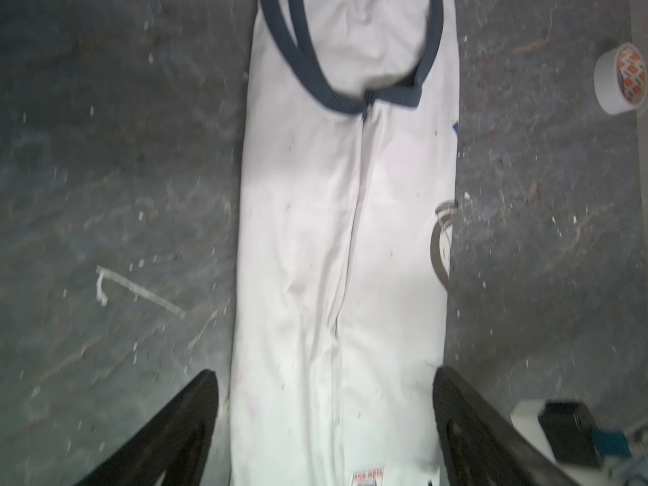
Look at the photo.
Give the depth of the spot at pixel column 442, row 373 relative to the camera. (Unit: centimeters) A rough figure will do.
9 centimeters
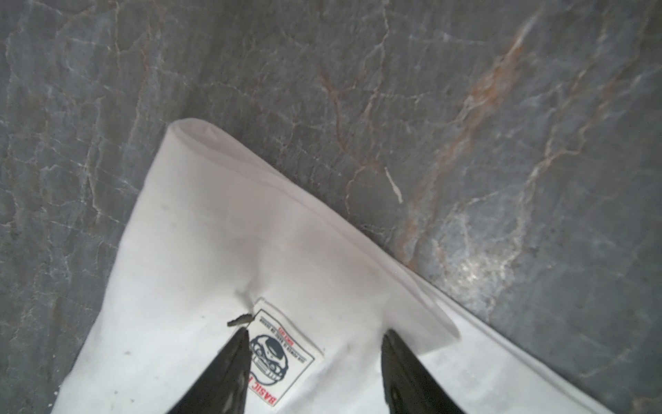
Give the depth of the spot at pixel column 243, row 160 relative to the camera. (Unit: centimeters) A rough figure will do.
11 centimeters
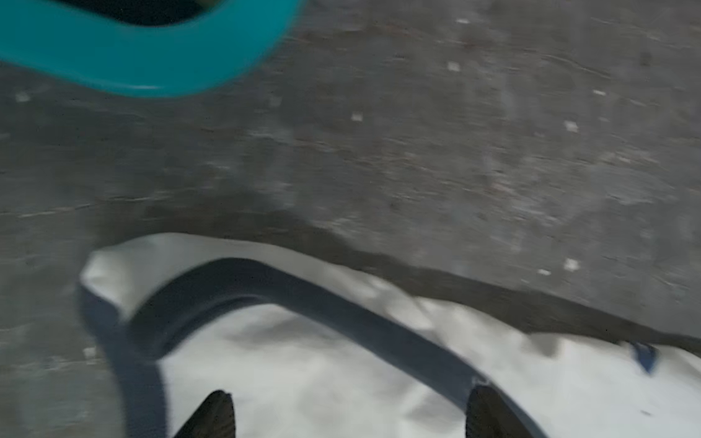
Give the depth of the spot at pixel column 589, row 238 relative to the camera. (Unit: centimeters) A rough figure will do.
22 centimeters
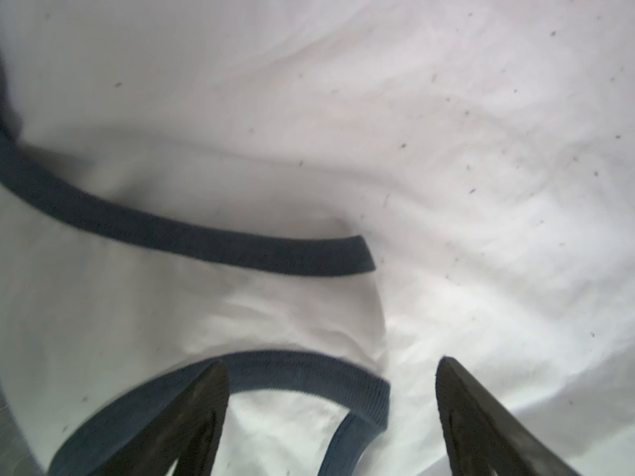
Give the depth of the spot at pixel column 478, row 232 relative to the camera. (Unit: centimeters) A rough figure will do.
13 centimeters
